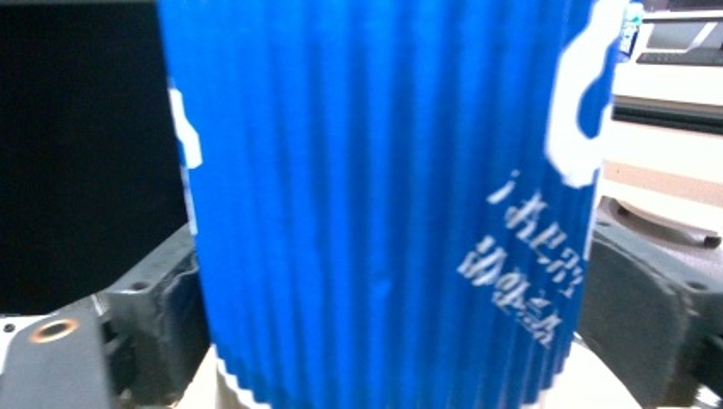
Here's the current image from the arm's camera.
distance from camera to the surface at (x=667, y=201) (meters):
1.184
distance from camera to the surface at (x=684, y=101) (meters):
1.004
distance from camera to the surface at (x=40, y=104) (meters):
0.866
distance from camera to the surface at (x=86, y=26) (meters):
0.888
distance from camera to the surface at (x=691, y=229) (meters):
1.551
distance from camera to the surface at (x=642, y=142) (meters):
1.182
